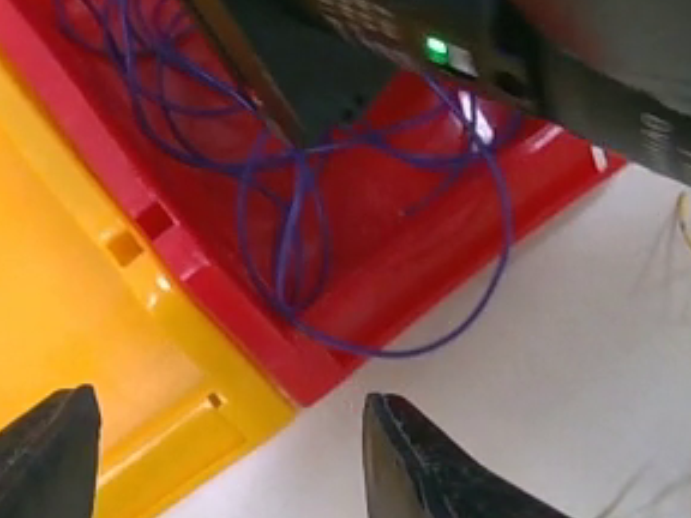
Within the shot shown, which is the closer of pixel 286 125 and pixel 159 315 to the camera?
pixel 286 125

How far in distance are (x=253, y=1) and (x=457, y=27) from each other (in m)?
0.04

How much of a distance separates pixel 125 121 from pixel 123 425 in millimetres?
94

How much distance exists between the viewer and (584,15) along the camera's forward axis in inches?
3.09

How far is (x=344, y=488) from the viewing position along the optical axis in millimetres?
288

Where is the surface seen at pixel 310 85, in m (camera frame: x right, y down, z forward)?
(-0.007, -0.032, 0.175)

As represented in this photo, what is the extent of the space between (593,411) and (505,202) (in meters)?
0.09

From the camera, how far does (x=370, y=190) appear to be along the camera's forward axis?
0.29 m

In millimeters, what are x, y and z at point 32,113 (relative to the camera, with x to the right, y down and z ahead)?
(-74, -34, 219)

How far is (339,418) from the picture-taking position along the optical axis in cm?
28.9

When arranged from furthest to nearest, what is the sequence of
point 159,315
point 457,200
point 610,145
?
point 457,200, point 159,315, point 610,145

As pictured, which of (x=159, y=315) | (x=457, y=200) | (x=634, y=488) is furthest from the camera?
(x=634, y=488)

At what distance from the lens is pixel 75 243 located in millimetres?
294

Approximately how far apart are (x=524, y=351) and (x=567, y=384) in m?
0.02

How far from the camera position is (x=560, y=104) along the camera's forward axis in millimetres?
130

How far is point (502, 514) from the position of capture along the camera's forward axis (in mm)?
93

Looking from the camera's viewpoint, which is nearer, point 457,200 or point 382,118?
point 457,200

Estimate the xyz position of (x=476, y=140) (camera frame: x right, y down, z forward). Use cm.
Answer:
(3.7, -3.4, 27.9)

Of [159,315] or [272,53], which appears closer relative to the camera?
[272,53]

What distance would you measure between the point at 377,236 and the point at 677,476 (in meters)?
0.11

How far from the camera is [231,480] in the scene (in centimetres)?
29.0

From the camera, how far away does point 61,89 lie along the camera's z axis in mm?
219

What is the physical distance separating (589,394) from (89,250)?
0.16 metres
